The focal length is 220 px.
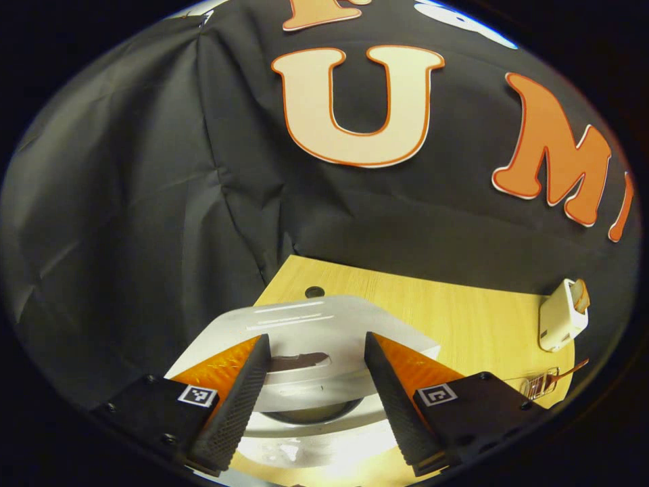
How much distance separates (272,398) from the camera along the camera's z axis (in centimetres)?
11.4

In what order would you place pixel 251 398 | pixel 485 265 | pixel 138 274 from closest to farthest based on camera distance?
pixel 251 398
pixel 485 265
pixel 138 274

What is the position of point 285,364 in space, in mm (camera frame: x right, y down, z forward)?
(-29, 107, 143)

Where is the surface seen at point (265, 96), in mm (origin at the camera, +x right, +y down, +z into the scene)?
(-100, -296, 289)

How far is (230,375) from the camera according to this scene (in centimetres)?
8.4

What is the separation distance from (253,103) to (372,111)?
0.243m

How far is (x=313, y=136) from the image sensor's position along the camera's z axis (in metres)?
0.293

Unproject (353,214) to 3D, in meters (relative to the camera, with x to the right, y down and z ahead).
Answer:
(0.048, -0.055, 0.357)

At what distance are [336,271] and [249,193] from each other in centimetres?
27.4

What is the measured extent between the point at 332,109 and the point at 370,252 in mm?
288

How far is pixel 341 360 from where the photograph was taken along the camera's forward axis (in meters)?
0.149

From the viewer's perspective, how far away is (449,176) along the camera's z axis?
0.815 feet

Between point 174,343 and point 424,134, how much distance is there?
80.2cm

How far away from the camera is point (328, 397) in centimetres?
12.2

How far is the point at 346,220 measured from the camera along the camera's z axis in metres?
0.371

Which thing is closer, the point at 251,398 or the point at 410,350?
the point at 251,398

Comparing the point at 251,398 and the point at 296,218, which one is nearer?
the point at 251,398

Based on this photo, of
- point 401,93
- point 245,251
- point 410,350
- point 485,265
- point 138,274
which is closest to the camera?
point 410,350

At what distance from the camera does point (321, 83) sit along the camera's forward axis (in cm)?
22.4

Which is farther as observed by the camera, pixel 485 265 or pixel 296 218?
pixel 296 218

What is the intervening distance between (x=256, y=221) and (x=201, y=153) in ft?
0.754

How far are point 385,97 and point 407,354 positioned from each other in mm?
308

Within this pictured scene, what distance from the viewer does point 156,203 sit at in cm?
37.0
